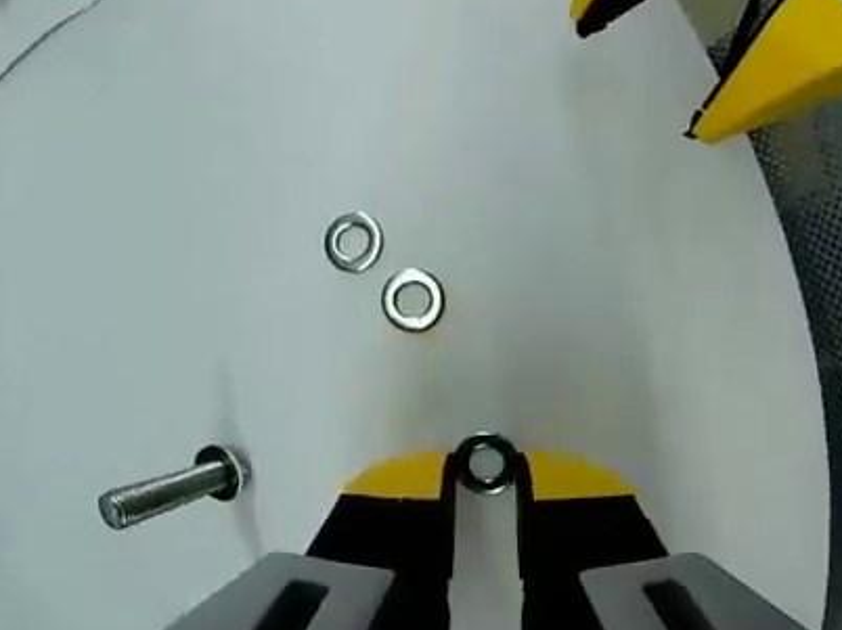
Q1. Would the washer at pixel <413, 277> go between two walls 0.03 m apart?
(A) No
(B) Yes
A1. (B) Yes

